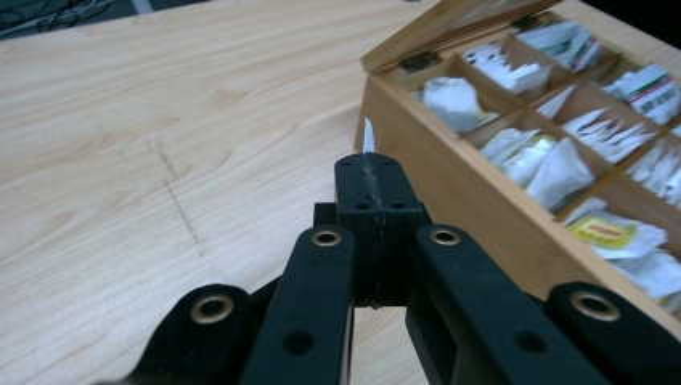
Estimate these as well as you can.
Operator: Find the depth of the spot at (169, 31). (in cm)
Robot: 37.8
Operator: Verify: the spot at (660, 52) has smaller depth from the camera than the spot at (635, 263). Reply YES or NO.
Robot: NO
Operator: camera to the spot at (289, 125) longer than camera to the spot at (633, 45)? Reply YES or NO.
Robot: NO
Operator: Range to the spot at (138, 198), in cm?
Robot: 24.8
Operator: If I'm looking through this camera, how far away is the spot at (87, 243), in cm?
Robot: 22.4
